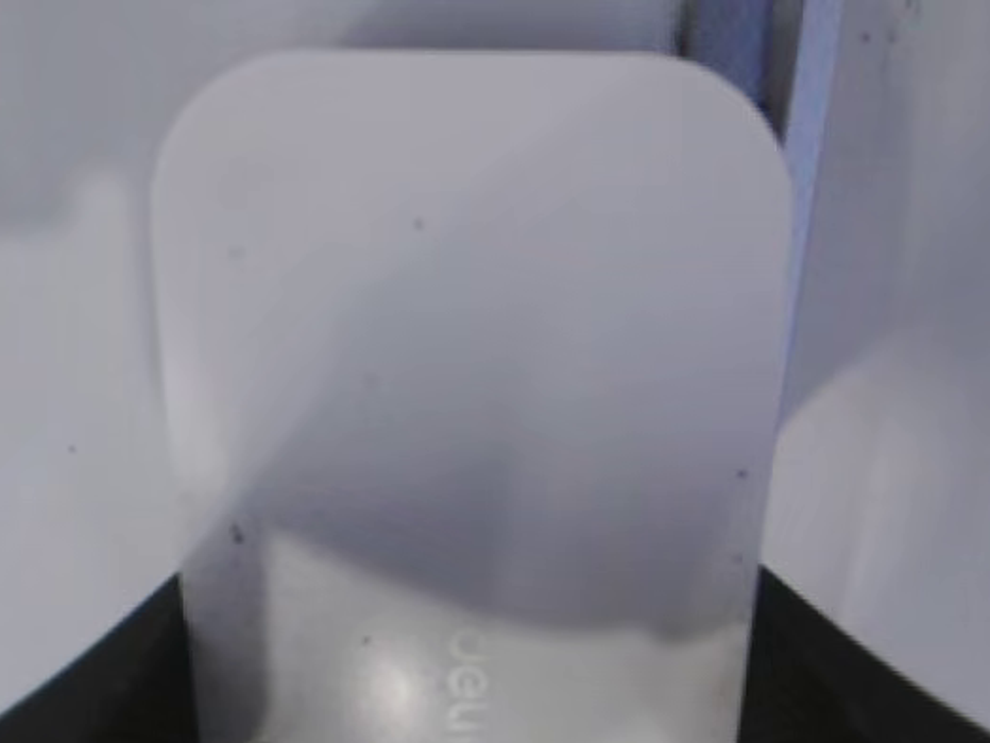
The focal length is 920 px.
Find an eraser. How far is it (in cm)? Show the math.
Pixel: (473, 377)
Edge pixels: (186, 479), (766, 479)
Apparent size = 766 - 186 = 580 px
Real size ≈ 5.8 cm
Distance from the camera = focal length × real size / apparent size = 920 × 5.8 / 580 = 9.2 cm
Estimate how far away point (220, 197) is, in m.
0.087
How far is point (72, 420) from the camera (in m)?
0.124
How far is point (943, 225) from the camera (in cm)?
12.8
